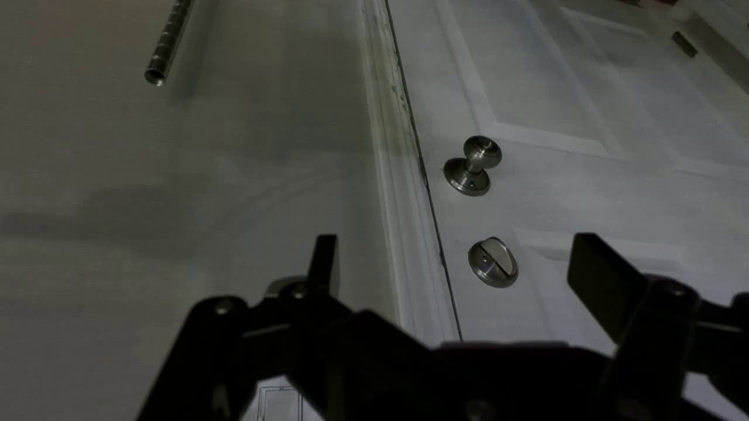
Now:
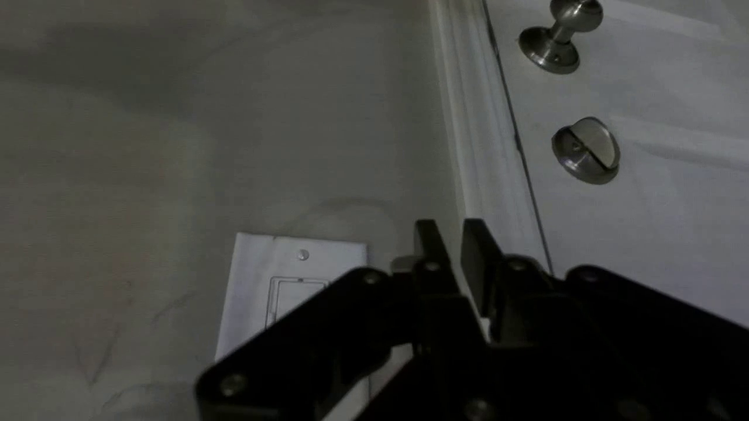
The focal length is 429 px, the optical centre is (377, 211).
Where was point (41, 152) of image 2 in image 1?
[85, 297]
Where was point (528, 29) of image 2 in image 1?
[450, 160]
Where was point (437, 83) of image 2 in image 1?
[380, 213]
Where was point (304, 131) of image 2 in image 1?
[279, 262]
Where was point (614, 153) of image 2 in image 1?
[512, 265]
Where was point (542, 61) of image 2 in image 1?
[460, 187]
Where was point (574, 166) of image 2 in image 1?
[484, 275]
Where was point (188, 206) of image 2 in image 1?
hidden
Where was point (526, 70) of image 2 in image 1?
[449, 194]
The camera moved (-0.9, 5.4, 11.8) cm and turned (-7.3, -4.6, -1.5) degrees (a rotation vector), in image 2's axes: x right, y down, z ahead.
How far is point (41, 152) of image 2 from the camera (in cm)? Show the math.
Match in image 1: (85, 297)
Lens distortion: small
With the camera's turn undone = (85, 297) rotated by (7.3, 4.6, 1.5) degrees = (136, 232)
Disparity in x = 136 - 41 = 95 px
Pixels from centre = 136 - 377 = -241 px
Depth = (focal length * move right - pixels from centre * move ahead) / disparity = (429 * (-0.9) - (-241) * 11.8) / 95 = (-386.1 - (-2843.8)) / 95 = 2457.7 / 95 = 25.9 cm
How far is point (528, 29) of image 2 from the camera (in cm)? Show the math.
Match in image 1: (450, 160)
Lens distortion: small
With the camera's turn undone = (450, 160) rotated by (7.3, 4.6, 1.5) degrees = (490, 104)
Disparity in y = 104 - 29 = 75 px
Pixels from centre = 104 - 211 = -107 px
Depth = (focal length * move down - pixels from centre * move ahead) / disparity = (429 * 5.4 - (-107) * 11.8) / 75 = (2316.6 - (-1262.6)) / 75 = 3579.2 / 75 = 47.7 cm
